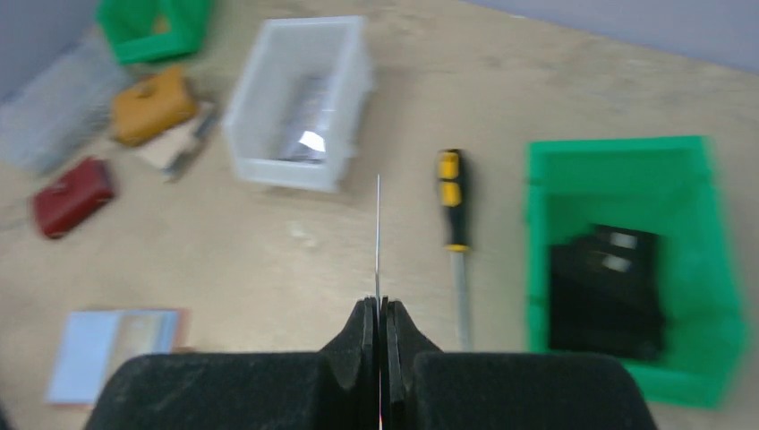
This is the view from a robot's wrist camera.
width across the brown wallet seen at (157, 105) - 0.070 m
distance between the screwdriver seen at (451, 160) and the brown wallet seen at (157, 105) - 0.378 m
